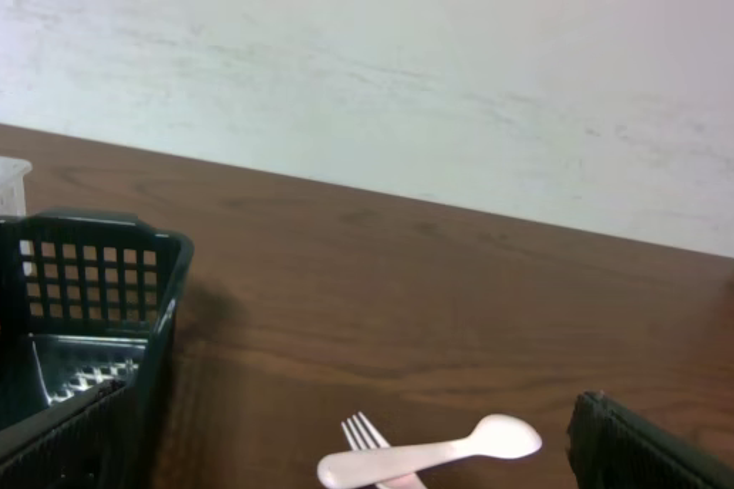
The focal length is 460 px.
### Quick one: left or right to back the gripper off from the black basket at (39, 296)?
Right.

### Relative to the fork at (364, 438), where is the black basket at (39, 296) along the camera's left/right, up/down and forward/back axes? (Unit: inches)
8.5 inches left / 3.4 inches up / 0.7 inches forward.

